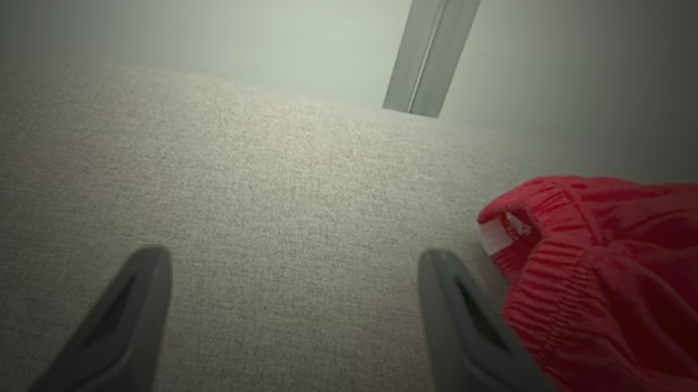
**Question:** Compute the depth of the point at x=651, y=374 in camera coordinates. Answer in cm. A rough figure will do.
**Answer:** Somewhere near 16cm.

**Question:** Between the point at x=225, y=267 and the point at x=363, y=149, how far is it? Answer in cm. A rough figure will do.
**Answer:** Somewhere around 15cm.

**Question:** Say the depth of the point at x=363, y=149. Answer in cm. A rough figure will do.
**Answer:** I'd estimate 38cm.

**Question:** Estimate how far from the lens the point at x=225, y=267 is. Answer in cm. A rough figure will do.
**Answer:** Looks like 25cm.

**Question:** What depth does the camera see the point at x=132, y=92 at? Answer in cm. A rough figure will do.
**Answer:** About 39cm.

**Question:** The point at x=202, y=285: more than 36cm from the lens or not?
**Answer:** No

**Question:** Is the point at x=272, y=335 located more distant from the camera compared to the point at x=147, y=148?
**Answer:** No

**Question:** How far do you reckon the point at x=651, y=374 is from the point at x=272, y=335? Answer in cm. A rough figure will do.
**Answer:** Somewhere around 12cm.

